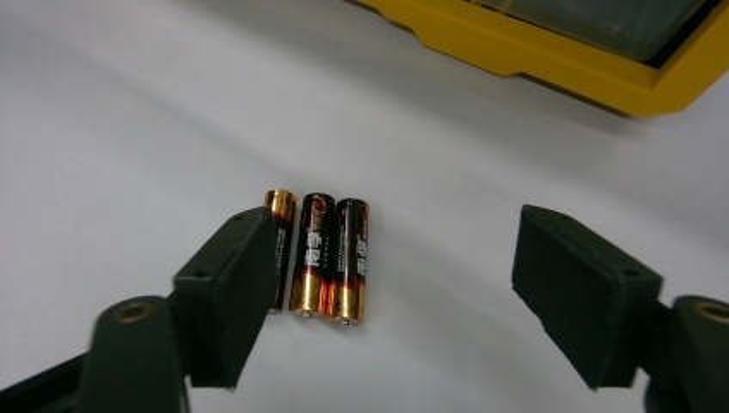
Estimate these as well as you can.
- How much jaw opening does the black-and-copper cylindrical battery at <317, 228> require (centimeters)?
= 1.4
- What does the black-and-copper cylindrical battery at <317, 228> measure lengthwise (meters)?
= 0.049
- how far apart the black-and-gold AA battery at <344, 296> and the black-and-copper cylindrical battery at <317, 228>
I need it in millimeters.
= 29
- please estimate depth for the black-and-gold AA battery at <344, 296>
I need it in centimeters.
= 13.8
